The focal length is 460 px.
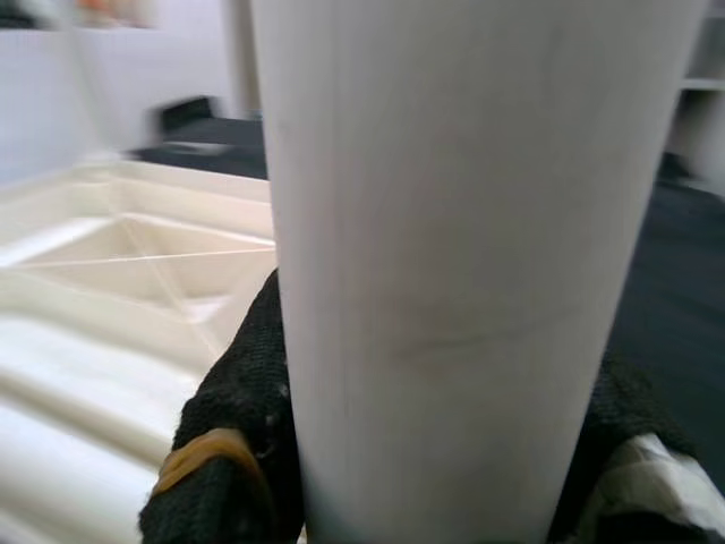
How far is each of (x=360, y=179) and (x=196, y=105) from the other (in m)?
0.830

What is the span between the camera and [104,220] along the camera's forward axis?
0.357m

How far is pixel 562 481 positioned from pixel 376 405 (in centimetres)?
2.8

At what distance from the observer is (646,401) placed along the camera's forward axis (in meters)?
0.061

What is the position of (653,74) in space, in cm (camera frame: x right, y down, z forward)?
(2.8, -1.9, 4.4)

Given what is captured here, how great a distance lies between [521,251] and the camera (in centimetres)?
4.8

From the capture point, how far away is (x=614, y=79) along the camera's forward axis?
0.043m

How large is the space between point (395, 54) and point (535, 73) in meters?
0.013

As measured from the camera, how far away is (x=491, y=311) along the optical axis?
51mm

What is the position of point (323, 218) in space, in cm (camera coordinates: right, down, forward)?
(-0.4, -0.6, 5.2)

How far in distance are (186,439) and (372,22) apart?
0.050 m

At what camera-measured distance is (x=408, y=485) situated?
0.175 ft

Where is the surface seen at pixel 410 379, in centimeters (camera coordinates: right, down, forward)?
(0.5, 1.3, 5.2)

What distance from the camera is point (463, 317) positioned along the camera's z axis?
51mm

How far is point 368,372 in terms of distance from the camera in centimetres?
5.3

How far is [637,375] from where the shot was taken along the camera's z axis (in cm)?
6.6

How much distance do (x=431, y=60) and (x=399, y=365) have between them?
3.2 cm

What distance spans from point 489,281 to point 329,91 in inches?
1.01
